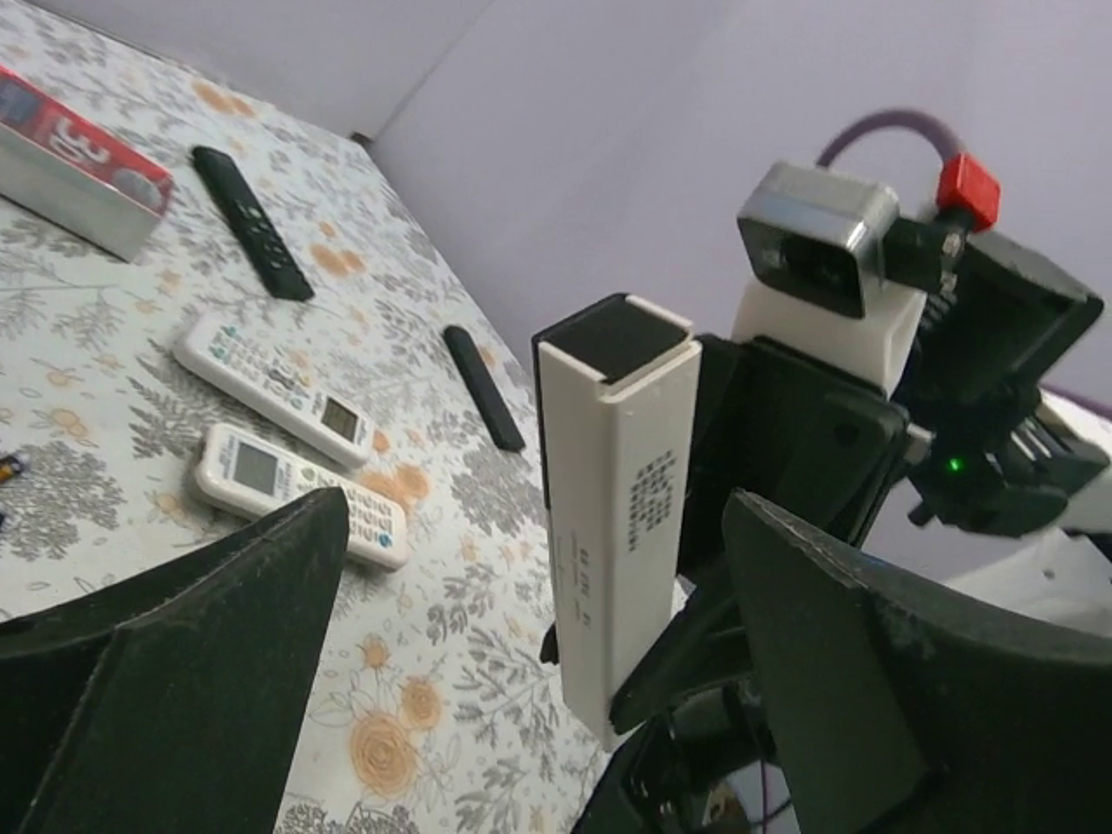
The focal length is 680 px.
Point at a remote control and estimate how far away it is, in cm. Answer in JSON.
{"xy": [252, 372], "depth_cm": 40.4}
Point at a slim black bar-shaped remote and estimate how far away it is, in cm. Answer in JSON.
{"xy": [461, 346], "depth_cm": 69.8}
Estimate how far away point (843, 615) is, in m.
0.090
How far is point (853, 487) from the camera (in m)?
0.202
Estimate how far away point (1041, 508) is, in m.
0.297
